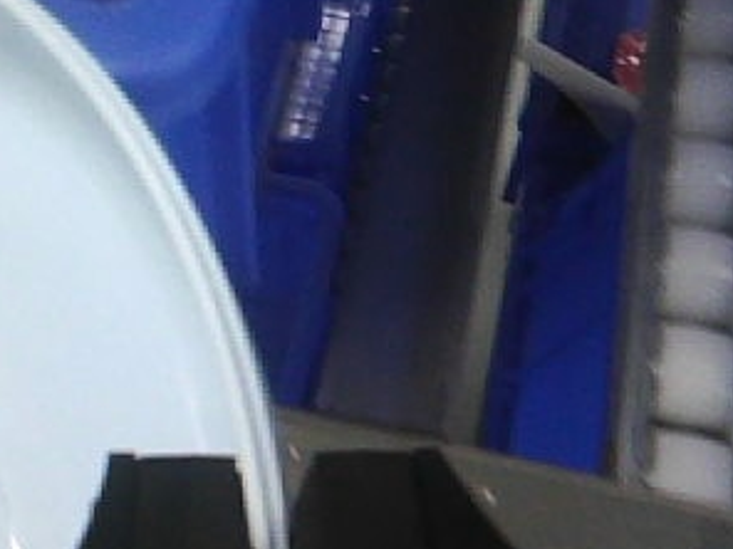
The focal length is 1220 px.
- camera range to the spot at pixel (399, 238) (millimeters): 384
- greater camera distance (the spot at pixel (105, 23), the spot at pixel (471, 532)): spot at pixel (105, 23)
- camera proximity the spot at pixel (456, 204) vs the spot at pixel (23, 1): spot at pixel (23, 1)
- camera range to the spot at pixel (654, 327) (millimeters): 391
